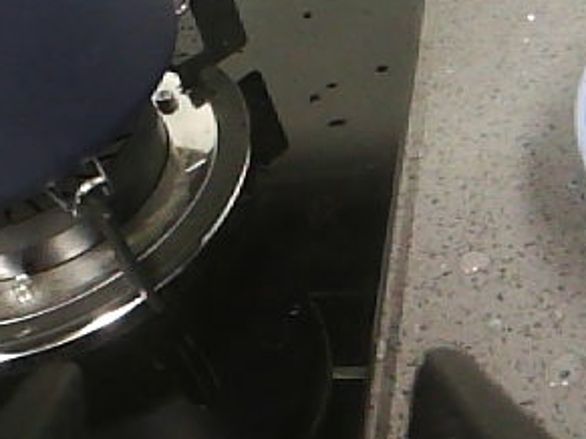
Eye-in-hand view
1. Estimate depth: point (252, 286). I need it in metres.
0.353
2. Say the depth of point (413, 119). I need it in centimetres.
40.1
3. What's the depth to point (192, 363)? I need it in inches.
13.2
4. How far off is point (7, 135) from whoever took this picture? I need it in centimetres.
29.0
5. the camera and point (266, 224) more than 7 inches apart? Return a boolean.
True
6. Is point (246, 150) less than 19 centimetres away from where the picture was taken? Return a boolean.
False
